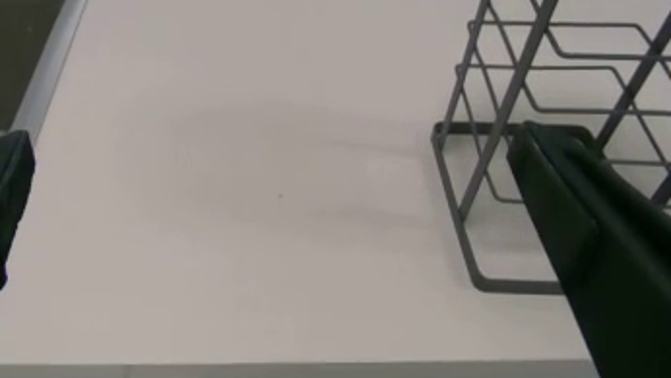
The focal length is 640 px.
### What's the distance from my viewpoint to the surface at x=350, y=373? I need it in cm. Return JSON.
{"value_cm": 33.6}

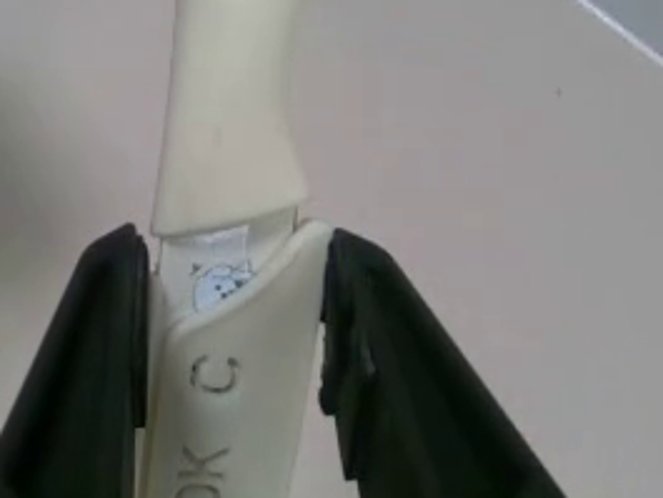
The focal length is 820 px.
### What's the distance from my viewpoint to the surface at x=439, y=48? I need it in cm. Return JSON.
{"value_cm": 41.0}

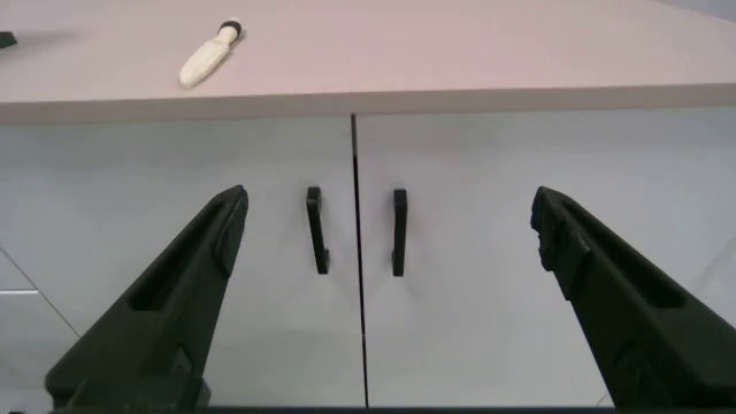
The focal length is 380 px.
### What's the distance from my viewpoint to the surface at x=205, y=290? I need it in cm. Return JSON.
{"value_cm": 8.8}

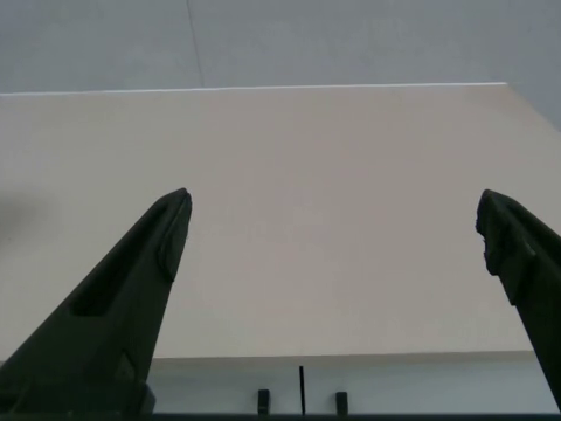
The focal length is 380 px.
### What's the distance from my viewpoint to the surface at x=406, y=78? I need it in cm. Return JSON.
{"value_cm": 76.1}

